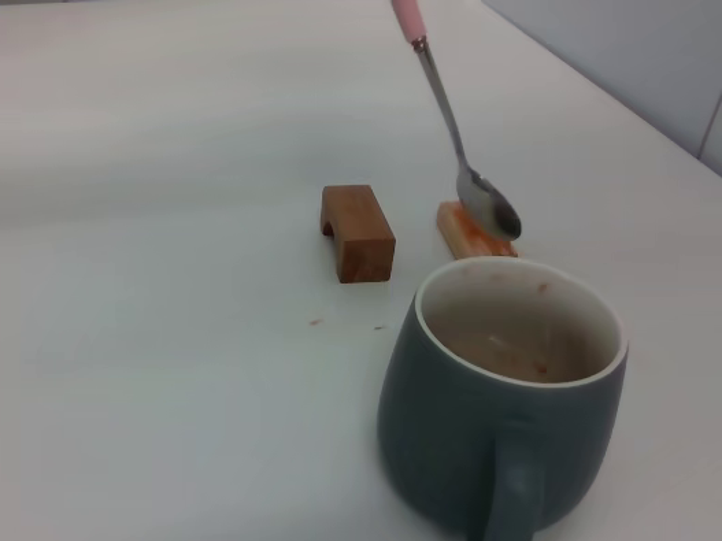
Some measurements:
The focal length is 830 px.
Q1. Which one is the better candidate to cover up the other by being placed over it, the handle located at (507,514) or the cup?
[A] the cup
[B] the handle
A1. A

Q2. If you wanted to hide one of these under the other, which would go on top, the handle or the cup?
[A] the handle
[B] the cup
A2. B

